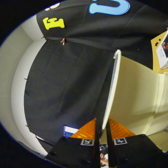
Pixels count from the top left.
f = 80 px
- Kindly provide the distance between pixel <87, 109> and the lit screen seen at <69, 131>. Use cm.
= 32.7
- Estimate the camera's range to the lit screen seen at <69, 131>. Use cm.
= 58.9
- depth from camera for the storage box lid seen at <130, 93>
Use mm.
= 150
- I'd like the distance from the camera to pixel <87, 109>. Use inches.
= 29.9
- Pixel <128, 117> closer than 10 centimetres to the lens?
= No
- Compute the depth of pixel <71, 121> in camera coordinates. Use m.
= 0.764
